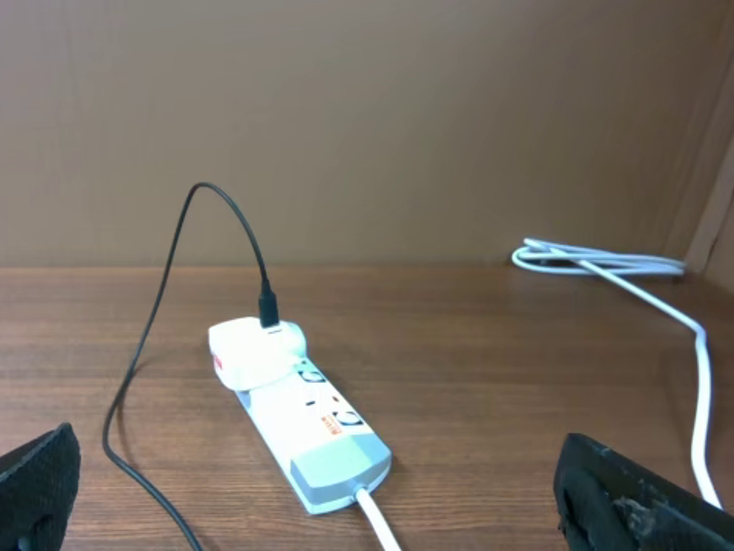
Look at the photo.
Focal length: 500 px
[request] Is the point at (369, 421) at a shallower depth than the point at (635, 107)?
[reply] Yep
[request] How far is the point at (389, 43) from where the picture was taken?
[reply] 55.7 centimetres
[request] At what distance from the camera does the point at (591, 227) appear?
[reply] 70.1 centimetres
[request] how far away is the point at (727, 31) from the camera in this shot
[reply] 61.5 centimetres
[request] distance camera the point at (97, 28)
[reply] 50.0 centimetres
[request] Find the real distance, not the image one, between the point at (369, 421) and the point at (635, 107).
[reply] 52.1 centimetres
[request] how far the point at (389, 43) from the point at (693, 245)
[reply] 51.2 centimetres
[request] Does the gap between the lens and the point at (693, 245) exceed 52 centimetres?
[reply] Yep
